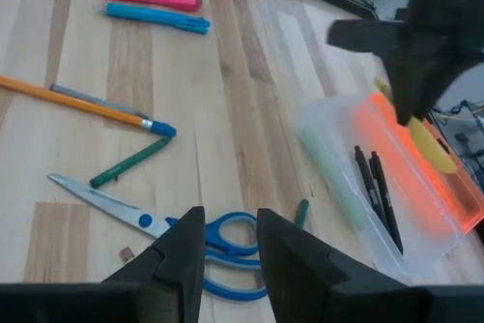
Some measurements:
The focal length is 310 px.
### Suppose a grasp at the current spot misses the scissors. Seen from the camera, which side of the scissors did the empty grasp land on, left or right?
right

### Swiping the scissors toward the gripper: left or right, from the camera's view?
right

